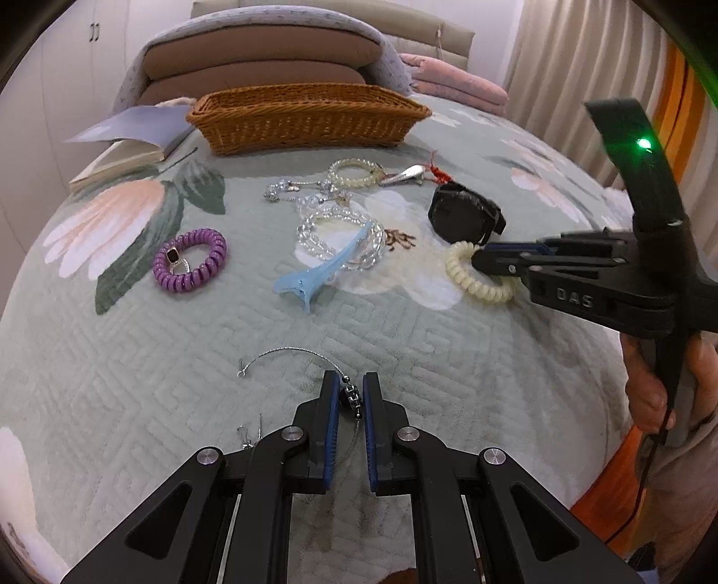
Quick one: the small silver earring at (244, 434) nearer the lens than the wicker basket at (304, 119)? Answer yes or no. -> yes
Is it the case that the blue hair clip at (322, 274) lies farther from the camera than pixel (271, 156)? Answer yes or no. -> no
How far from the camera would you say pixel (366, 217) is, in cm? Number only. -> 20.3
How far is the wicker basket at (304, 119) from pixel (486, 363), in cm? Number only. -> 28.2
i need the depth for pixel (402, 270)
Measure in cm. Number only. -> 17.3
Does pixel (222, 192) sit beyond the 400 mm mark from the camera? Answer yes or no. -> no
